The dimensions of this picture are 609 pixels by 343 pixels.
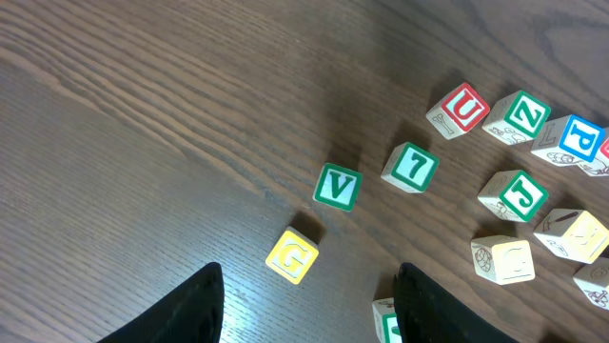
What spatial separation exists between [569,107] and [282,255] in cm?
28.2

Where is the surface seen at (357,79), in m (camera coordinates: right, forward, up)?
(0.044, 0.270, 0.081)

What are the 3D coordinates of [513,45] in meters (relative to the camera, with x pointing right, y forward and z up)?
(0.186, 0.275, 0.114)

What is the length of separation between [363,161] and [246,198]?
104 mm

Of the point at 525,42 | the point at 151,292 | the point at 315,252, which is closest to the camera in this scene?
the point at 315,252

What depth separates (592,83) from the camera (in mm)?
274

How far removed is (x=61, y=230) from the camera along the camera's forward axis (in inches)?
10.04

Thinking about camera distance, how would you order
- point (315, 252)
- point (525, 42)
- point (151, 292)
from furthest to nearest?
1. point (525, 42)
2. point (151, 292)
3. point (315, 252)

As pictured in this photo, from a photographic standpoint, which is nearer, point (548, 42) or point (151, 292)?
point (151, 292)

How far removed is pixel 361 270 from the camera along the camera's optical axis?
0.258 metres

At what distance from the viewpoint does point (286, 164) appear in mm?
263

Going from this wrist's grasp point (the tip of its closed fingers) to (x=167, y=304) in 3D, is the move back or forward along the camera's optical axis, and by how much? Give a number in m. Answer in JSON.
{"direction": "back", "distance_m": 0.028}

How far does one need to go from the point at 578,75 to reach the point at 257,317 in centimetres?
35.2

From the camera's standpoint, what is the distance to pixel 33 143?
0.853ft

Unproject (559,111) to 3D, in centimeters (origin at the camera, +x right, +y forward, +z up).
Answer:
(22.4, 27.2, 5.3)

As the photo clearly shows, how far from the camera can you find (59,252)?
25.4 centimetres

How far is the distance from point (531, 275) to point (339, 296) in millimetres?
147

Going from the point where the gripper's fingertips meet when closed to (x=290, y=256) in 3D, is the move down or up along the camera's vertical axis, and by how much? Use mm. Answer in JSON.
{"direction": "down", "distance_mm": 29}

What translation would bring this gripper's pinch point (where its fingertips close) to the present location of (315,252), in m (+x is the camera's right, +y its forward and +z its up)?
(0.007, 0.134, -0.026)

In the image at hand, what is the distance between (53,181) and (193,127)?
0.413ft

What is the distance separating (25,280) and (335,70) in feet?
1.027

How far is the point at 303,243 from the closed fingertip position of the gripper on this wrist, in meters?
0.135

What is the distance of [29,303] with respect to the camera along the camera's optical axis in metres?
0.250

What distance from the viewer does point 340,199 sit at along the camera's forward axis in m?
0.232

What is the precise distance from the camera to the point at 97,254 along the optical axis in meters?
0.254

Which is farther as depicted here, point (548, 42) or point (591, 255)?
point (548, 42)
